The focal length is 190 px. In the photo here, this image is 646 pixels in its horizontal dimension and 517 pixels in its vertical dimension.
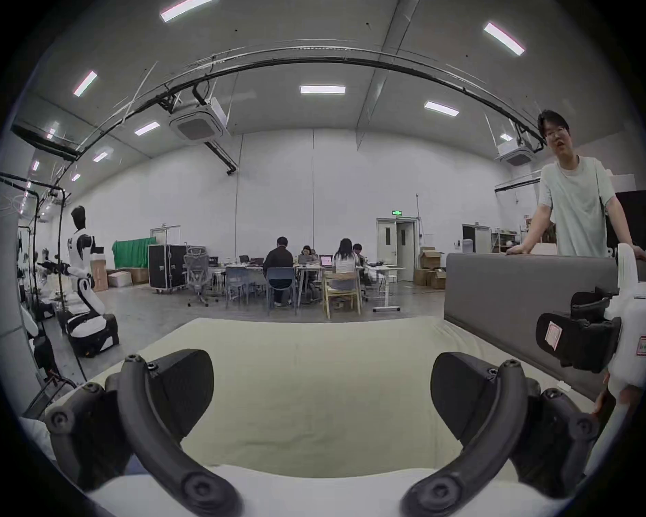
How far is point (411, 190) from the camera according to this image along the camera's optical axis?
622.7 cm

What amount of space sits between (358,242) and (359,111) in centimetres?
440.5

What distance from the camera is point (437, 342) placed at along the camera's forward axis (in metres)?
0.93

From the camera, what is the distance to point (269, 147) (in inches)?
234.67

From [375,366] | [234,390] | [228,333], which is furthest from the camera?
[228,333]

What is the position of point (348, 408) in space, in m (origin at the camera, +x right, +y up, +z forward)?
(0.087, -0.506, 0.528)

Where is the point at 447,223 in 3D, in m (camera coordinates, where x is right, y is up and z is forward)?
(4.745, 1.321, 6.355)

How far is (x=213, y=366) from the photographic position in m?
0.74

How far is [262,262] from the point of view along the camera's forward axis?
3.97 meters

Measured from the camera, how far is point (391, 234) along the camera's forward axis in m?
6.34

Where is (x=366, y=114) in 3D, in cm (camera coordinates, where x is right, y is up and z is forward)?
(125.9, 419.2, 458.1)

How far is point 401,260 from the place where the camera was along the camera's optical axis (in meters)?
6.67

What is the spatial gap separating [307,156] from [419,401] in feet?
22.49

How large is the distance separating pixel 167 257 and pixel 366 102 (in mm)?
6858

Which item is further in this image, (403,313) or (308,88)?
(308,88)

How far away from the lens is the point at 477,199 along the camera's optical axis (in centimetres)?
643.5

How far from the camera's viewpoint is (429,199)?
20.596 feet

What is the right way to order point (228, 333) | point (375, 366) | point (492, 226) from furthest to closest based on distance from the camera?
point (492, 226)
point (228, 333)
point (375, 366)

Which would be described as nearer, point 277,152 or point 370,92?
point 370,92

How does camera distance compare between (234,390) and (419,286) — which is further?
(419,286)

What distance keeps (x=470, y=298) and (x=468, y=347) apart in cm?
36.3

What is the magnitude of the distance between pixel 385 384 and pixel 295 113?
274.51 inches

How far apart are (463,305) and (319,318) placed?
7.319 ft
